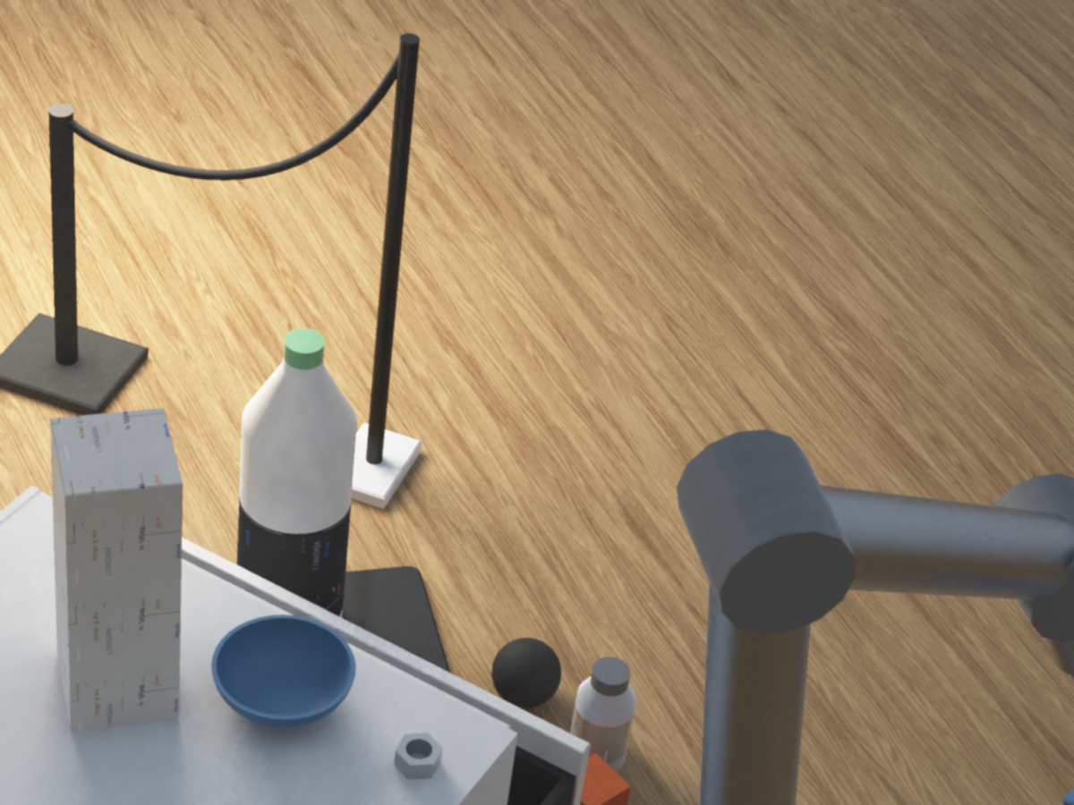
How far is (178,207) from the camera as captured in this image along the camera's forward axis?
7.881ft

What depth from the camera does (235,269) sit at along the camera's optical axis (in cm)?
233.3

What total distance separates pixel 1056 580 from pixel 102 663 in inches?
22.59

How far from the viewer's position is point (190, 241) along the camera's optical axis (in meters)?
2.360

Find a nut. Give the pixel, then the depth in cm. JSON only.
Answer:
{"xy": [418, 747], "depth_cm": 147.0}

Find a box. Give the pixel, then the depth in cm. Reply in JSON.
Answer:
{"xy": [117, 567], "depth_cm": 137.7}

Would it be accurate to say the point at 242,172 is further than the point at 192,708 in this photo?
Yes

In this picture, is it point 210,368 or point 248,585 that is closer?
point 248,585

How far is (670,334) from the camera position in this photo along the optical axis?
2329mm

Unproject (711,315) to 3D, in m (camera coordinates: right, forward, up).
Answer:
(0.174, 2.360, 0.087)

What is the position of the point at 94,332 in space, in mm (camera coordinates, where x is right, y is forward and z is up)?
(-414, 2210, 66)

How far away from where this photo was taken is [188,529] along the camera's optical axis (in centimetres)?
204.1

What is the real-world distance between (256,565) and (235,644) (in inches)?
14.16

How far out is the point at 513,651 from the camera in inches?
74.64

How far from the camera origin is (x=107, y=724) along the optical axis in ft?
4.788

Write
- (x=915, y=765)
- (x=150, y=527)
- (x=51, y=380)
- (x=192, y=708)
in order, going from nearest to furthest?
1. (x=150, y=527)
2. (x=192, y=708)
3. (x=915, y=765)
4. (x=51, y=380)

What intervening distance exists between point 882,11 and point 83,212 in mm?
1044

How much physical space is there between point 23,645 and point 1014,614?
36.85 inches

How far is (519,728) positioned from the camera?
1719 mm
